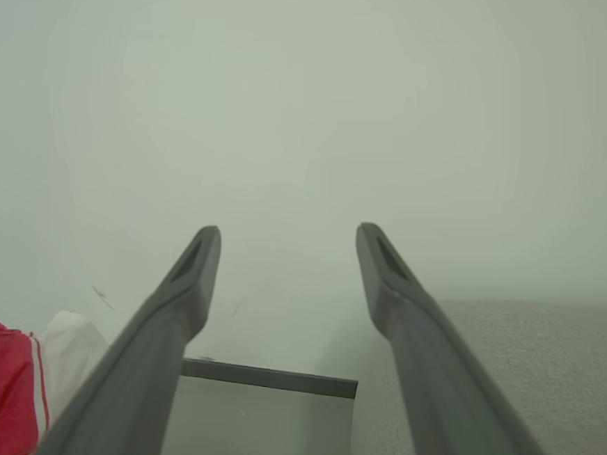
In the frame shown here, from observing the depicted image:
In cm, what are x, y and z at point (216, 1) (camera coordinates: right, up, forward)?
(-9.5, 25.2, 36.7)

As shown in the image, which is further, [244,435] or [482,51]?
[244,435]

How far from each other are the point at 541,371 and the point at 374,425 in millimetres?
154

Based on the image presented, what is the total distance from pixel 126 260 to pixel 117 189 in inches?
5.10

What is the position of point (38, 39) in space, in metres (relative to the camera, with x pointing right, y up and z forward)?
(-0.337, 0.242, 0.396)

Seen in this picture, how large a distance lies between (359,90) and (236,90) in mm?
146

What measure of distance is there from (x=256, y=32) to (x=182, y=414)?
0.62 meters

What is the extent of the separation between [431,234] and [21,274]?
0.71 m

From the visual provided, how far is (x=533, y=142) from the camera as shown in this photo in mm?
413

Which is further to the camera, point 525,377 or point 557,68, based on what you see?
point 557,68

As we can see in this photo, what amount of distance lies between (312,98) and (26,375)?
0.40 meters

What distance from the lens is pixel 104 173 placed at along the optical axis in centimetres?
47.8

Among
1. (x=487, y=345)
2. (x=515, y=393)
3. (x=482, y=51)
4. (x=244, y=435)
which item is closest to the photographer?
(x=515, y=393)

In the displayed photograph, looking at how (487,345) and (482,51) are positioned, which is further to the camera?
(482,51)

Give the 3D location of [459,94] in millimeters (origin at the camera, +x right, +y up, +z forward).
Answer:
(172, 148, 395)

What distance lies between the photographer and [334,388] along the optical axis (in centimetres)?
64.7

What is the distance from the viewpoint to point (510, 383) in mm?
284

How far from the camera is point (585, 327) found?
347 millimetres

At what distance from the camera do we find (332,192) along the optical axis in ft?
1.52

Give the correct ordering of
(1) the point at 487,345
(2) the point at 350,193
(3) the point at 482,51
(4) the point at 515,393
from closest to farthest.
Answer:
(4) the point at 515,393 → (1) the point at 487,345 → (3) the point at 482,51 → (2) the point at 350,193

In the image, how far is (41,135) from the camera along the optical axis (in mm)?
457

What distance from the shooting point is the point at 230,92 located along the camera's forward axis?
1.353 ft

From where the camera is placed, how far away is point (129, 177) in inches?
18.82
